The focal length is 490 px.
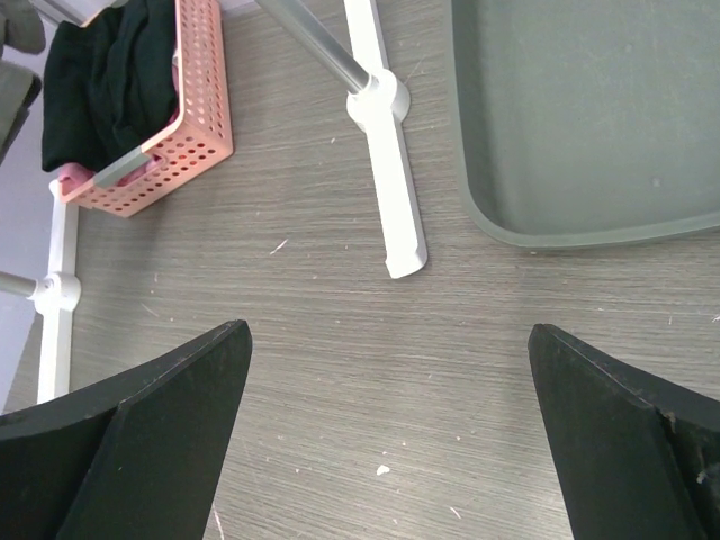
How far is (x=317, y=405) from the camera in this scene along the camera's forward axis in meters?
0.426

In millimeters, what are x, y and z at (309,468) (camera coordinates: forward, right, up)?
(412, -41, -168)

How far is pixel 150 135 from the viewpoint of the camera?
571 mm

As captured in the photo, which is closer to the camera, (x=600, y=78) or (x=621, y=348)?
(x=621, y=348)

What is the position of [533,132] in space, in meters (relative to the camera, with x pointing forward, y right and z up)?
(0.388, 0.142, 0.112)

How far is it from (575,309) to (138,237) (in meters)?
0.535

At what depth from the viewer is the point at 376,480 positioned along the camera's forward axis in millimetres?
378

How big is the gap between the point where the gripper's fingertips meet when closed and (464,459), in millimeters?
240

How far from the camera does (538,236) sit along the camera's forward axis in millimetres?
300

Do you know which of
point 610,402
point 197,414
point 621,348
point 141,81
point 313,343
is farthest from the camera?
point 141,81

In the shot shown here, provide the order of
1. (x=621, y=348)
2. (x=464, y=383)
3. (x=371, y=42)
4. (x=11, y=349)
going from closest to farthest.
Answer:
(x=621, y=348)
(x=464, y=383)
(x=371, y=42)
(x=11, y=349)

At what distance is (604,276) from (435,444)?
0.174 m

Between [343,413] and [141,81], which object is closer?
[343,413]

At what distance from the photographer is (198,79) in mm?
569

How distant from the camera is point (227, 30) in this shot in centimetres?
67.3

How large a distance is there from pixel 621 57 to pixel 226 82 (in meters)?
0.463

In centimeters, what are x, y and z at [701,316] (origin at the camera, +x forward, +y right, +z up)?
(29.3, 21.8, -3.0)

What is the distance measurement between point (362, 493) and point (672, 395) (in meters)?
0.338

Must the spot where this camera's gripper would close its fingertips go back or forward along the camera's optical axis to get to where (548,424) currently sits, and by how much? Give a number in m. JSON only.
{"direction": "back", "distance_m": 0.021}

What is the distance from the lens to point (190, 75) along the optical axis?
557 millimetres

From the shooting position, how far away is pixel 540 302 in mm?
350

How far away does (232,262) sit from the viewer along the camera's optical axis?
0.535m

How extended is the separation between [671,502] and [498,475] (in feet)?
0.939

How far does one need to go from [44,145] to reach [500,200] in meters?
0.535

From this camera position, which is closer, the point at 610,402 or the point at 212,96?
the point at 610,402

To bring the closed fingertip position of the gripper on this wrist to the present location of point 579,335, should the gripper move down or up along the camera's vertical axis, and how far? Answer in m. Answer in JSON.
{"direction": "down", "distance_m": 0.026}

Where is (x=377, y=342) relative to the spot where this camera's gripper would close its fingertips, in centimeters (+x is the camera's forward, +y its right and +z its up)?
(26.4, 0.7, -4.2)
